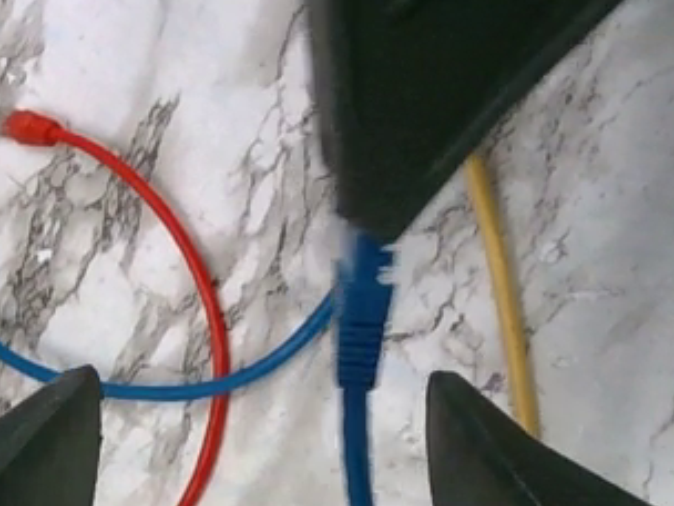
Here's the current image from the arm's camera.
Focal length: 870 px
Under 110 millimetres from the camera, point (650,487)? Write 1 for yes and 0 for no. 0
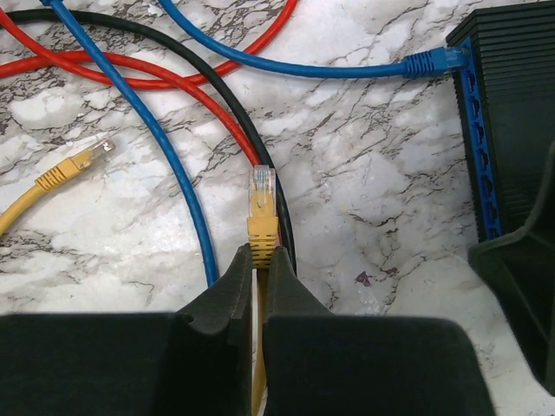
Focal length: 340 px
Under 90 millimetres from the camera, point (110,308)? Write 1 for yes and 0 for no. 0
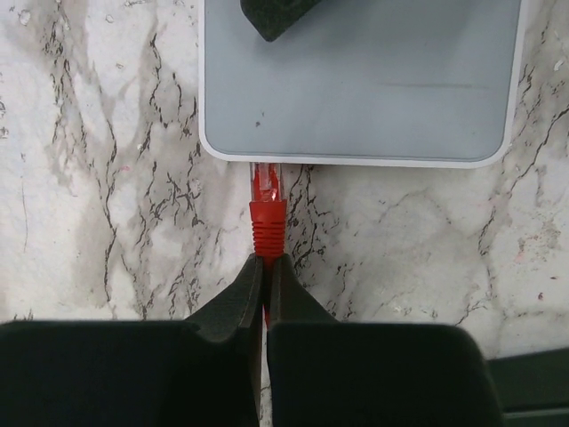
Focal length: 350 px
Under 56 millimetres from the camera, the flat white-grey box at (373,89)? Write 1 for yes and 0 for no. 0
